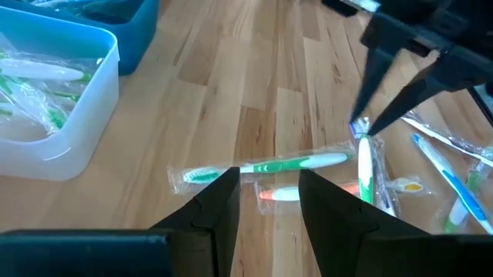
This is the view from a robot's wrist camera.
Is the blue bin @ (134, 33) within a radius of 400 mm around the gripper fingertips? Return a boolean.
true

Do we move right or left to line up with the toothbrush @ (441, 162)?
right

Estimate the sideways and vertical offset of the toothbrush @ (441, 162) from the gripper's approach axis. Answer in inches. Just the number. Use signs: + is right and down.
9.1, 3.0

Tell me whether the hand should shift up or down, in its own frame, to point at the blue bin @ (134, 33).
up

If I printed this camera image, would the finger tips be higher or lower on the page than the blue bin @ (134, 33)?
lower

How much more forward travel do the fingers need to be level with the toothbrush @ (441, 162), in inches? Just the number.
7.3

